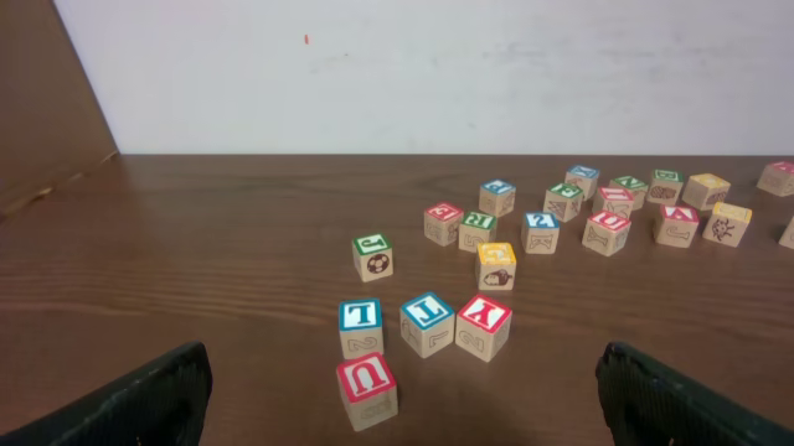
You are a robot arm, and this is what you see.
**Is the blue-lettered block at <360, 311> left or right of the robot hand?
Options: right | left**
left

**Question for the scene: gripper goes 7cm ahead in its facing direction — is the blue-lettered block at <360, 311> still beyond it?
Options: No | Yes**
Yes

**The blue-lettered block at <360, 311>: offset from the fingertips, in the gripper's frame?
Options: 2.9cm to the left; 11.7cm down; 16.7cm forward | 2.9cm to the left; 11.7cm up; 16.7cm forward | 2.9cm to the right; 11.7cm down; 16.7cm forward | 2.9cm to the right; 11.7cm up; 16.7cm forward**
2.9cm to the left; 11.7cm down; 16.7cm forward

